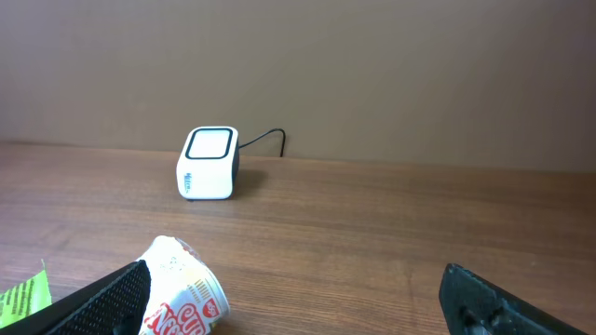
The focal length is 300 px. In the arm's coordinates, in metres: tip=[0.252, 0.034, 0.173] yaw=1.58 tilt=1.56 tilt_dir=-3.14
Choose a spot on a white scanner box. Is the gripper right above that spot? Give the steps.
White scanner box: pixel (209, 157)
Spot straight below the gripper: below the picture
Error right in the picture: about -0.141 m
Error up in the picture: about 0.377 m
Picture right, in the arm's axes = (cos(yaw), sin(yaw)) = (cos(1.58), sin(1.58)) = (-0.009, 1.000)
Picture up, in the arm's axes = (-sin(yaw), cos(yaw)) = (-1.000, -0.009)
Move = error right * picture right + error up * picture up = -0.141 * (-0.009, 1.000) + 0.377 * (-1.000, -0.009) = (-0.376, -0.144) m
Goal = tip + move = (0.252, 0.034) + (-0.376, -0.144) = (-0.124, -0.110) m
Distance to move = sqrt((-0.376)^2 + (-0.144)^2) = 0.403 m
Lined up (within 0.02 m)? 0.403 >= 0.02, so no
